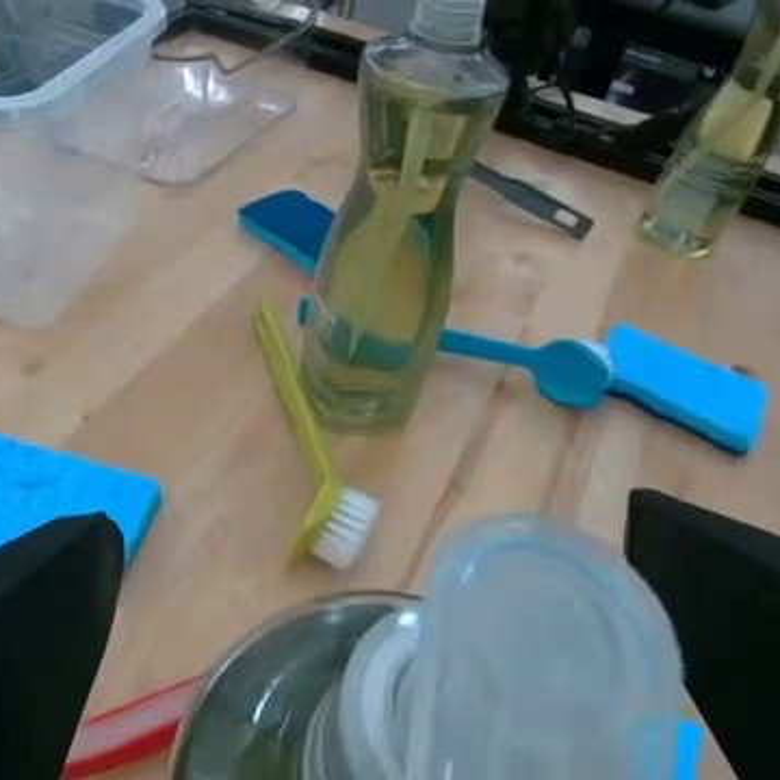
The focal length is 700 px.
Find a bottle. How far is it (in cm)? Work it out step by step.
Pixel: (713, 172)
Endpoints: (715, 98), (776, 135)
Size in the image = √((776 − 715)² + (135 − 98)²) = 71 px
Real size ≈ 5.3 cm
Depth = focal length × real size ÷ size in the image = 700 × 5.3 ÷ 71 = 52.3 cm
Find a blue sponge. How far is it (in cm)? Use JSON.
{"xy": [5, 484], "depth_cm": 33.0}
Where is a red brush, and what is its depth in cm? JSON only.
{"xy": [131, 733], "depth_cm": 25.4}
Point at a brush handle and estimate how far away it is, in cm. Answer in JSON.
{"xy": [265, 321], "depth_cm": 44.6}
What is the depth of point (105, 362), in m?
0.415
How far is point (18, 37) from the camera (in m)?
0.476
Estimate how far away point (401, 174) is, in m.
0.305
